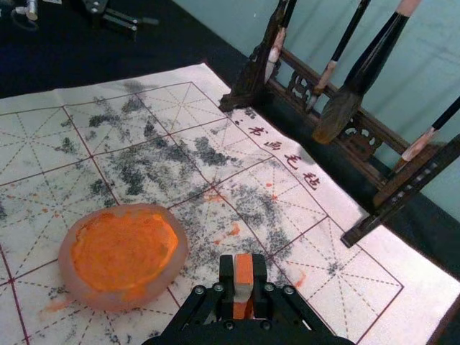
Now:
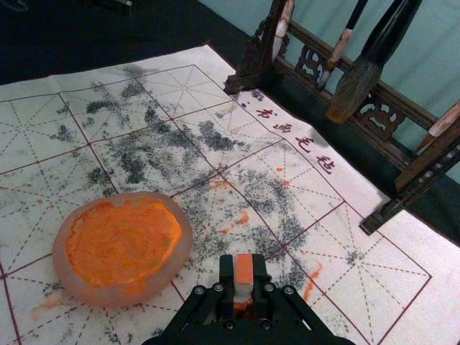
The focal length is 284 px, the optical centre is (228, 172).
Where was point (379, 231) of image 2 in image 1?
[358, 244]
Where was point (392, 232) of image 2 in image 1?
[369, 245]
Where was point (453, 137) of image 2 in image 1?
[422, 162]
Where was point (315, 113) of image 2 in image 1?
[303, 132]
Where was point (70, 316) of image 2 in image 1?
[73, 318]
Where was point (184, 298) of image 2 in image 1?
[180, 302]
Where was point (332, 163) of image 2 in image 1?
[317, 180]
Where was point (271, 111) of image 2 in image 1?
[262, 129]
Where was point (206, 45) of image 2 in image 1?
[203, 63]
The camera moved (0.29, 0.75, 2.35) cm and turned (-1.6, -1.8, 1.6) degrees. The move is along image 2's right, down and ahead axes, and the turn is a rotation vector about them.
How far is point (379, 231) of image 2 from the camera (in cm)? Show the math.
In image 1: (358, 244)
Lens distortion: small
Corrected for the turn = (358, 244) rotated by (1.6, 1.8, -1.6) degrees = (370, 233)
Shift in x = 370 - 379 = -9 px, too small to triangulate
Estimated depth ~ 28.6 cm
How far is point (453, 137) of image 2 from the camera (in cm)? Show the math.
In image 1: (422, 162)
Lens distortion: small
Corrected for the turn = (422, 162) rotated by (1.6, 1.8, -1.6) degrees = (435, 148)
Shift in x = 435 - 453 = -18 px
Pixels from centre = 435 - 228 = 207 px
Depth = (focal length * move right - pixels from centre * move ahead) / shift = (284 * 0.29 - 207 * 2.35) / (-18) = (82.36 - 486.45) / (-18) = -404.09 / (-18) = 22.4 cm
